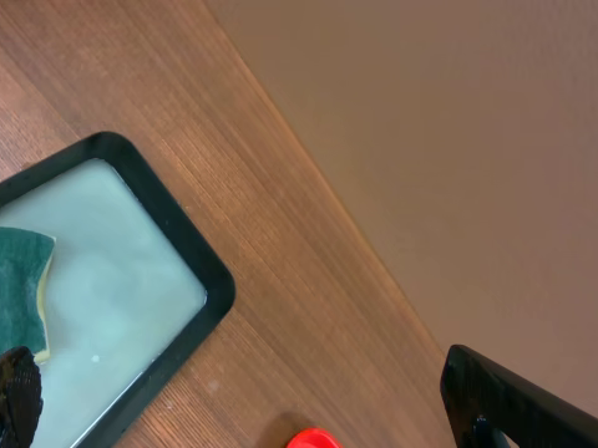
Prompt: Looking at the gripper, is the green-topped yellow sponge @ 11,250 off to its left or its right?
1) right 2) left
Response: 2

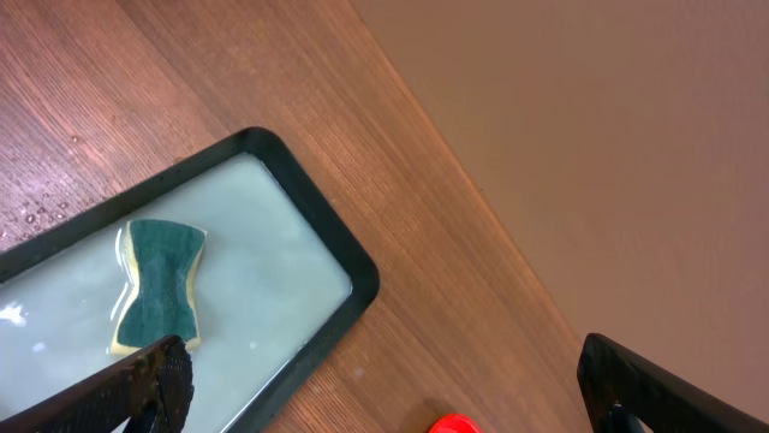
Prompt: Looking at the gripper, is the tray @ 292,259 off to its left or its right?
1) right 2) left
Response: 2

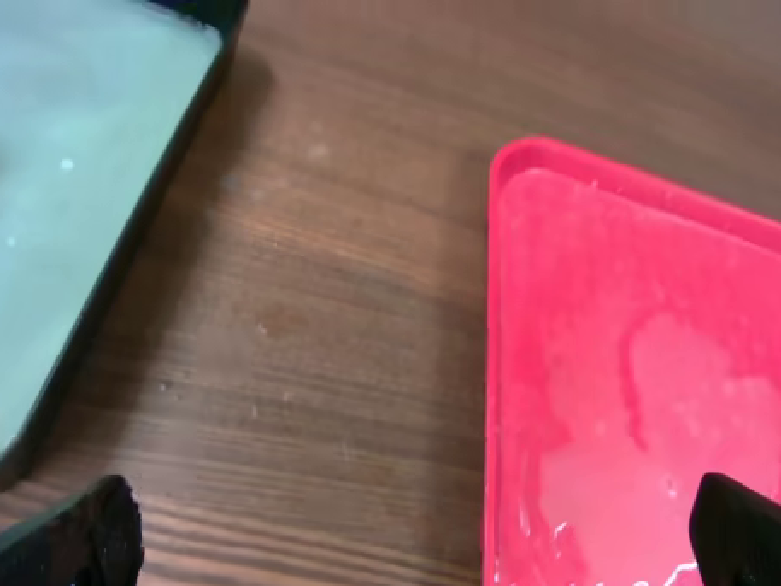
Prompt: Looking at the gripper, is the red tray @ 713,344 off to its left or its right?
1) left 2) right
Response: 2

